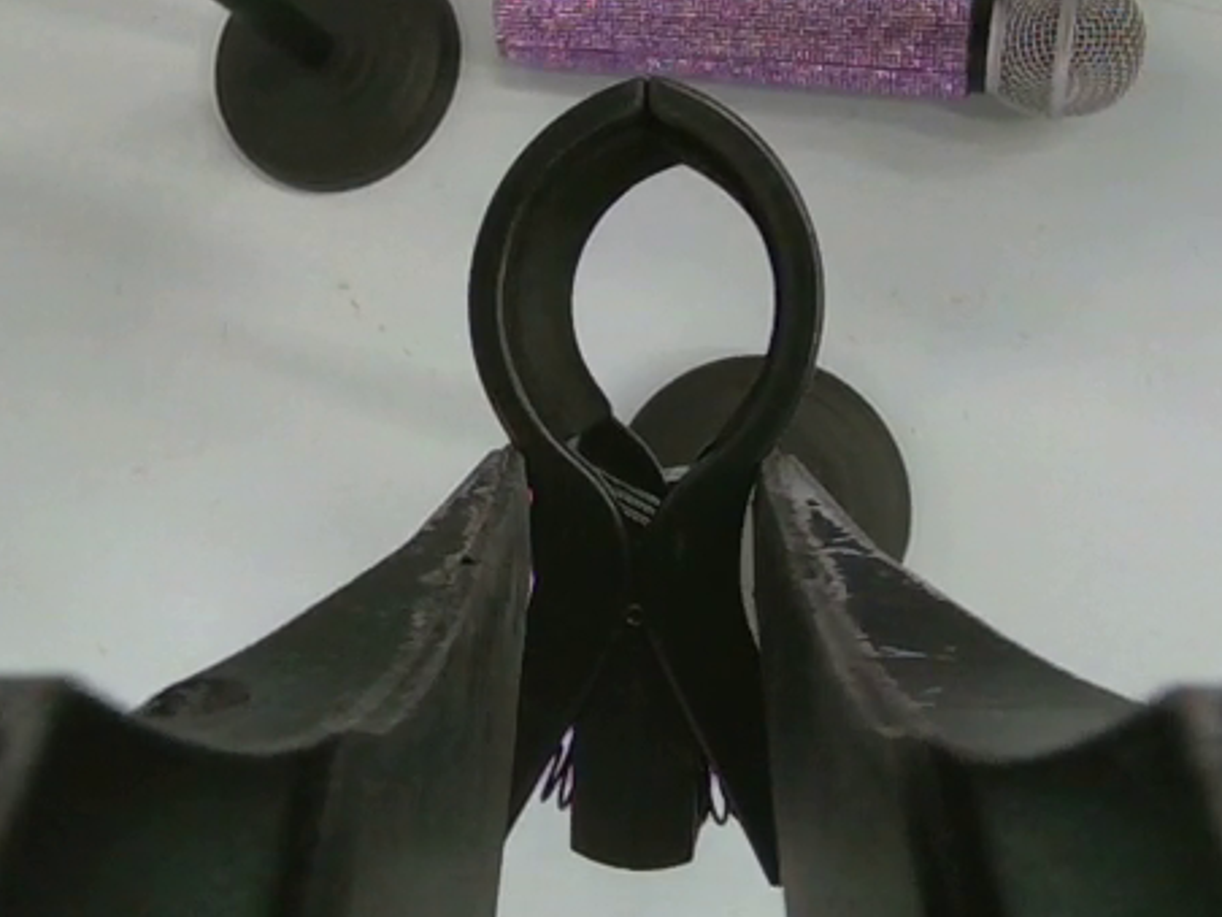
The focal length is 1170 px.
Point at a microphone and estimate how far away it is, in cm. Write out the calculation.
Location: (1036, 47)
Endpoints: (498, 41), (1141, 45)
Size in pixels = sqrt((1141 - 498)^2 + (45 - 41)^2) = 643 px
Physical size: about 23.5 cm
Depth = focal length * physical size / size in pixels = 1170 * 23.5 / 643 = 42.8 cm
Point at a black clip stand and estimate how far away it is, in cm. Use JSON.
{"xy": [336, 55], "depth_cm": 48.4}
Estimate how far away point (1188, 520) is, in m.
0.397
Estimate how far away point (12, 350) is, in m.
0.519
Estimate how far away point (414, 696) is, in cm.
7.8
